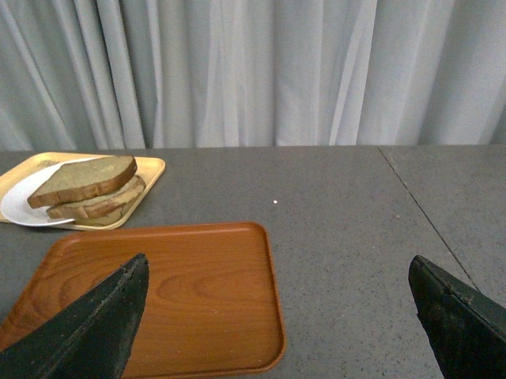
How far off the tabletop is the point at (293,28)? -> 248 millimetres.
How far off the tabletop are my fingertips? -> 236 millimetres.
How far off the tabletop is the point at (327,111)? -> 90 millimetres.
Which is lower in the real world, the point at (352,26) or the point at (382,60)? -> The point at (382,60).
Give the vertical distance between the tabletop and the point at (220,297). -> 0 millimetres.
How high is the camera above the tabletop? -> 310 millimetres.
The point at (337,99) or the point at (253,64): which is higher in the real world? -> The point at (253,64).
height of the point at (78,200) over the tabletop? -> 47 millimetres.
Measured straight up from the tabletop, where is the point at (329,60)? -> 194 millimetres.
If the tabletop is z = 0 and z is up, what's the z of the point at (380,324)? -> 0 millimetres.
